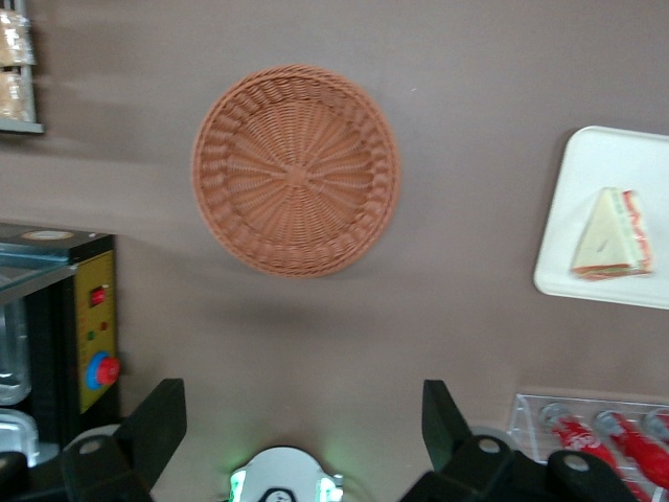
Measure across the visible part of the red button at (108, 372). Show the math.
Actual span: about 4.2 cm
Opposite edges: (108, 357), (108, 384)
Span in the image = 384 - 357 = 27 px
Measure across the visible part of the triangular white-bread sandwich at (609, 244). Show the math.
Actual span: about 13.7 cm
Opposite edges: (603, 188), (613, 276)
Span in the image = sqrt((613 - 603)^2 + (276 - 188)^2) = 89 px
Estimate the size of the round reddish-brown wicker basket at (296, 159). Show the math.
Actual span: about 28.7 cm
Opposite edges: (222, 96), (370, 245)
Span in the image = sqrt((370 - 222)^2 + (245 - 96)^2) = 210 px
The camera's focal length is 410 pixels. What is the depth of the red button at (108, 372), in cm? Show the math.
Distance = focal length * actual span / span in the image = 410 * 4.2 / 27 = 63.8 cm
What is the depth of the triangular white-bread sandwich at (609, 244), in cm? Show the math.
Distance = focal length * actual span / span in the image = 410 * 13.7 / 89 = 63.1 cm
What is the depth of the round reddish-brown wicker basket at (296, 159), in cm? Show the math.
Distance = focal length * actual span / span in the image = 410 * 28.7 / 210 = 56.0 cm
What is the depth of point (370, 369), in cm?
69.6
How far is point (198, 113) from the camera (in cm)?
59.8
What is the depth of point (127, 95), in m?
0.59
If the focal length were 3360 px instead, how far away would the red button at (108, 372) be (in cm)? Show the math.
Distance = focal length * actual span / span in the image = 3360 * 4.2 / 27 = 522.7 cm
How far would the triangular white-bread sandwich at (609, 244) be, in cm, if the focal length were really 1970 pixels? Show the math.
Distance = focal length * actual span / span in the image = 1970 * 13.7 / 89 = 303.2 cm
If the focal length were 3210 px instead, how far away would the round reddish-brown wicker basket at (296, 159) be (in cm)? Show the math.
Distance = focal length * actual span / span in the image = 3210 * 28.7 / 210 = 438.7 cm
